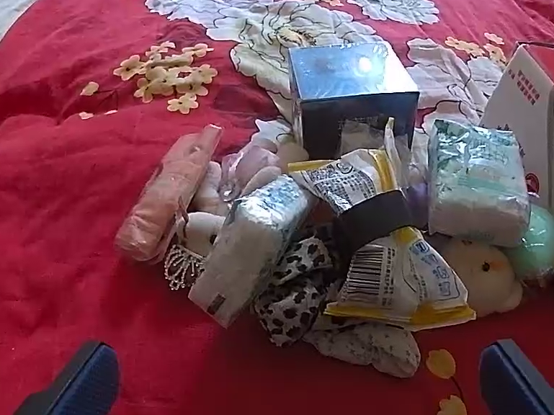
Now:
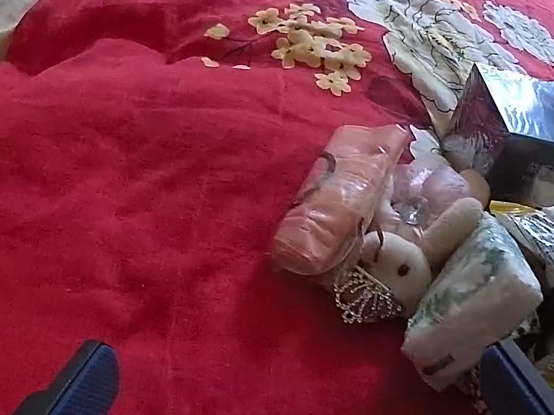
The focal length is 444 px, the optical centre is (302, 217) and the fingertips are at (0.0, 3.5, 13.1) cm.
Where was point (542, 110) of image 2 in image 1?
[342, 71]
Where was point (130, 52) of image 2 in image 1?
[27, 123]
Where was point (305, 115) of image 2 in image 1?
[154, 137]
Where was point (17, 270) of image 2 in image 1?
out of view
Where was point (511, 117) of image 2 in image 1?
[307, 87]
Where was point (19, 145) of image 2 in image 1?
out of view
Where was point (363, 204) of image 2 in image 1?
[177, 195]
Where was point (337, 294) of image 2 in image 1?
[166, 269]
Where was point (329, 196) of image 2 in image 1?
[151, 195]
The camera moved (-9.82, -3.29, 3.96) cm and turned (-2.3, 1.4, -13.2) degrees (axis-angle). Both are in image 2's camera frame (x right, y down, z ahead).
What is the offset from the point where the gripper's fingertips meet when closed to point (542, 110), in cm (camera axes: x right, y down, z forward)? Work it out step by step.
In image 1: (342, 71)
Lens distortion: too large to triangulate
Depth by eye ~ 23.2 cm
Right of the camera ~ 14.3 cm
Down from the camera ~ -6.4 cm
Offset = (right, down, depth) - fingertips = (14.3, -6.4, 23.2) - (0.0, 3.5, 13.1) = (14.3, -9.9, 10.1) cm
Between the fingers? no
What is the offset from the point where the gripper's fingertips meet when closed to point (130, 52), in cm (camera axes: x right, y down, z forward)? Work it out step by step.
In image 1: (27, 123)
Lens distortion: too large to triangulate
Depth by eye ~ 26.8 cm
Right of the camera ~ -11.6 cm
Down from the camera ~ -11.1 cm
Offset = (right, down, depth) - fingertips = (-11.6, -11.1, 26.8) - (0.0, 3.5, 13.1) = (-11.6, -14.6, 13.7) cm
Between the fingers? no
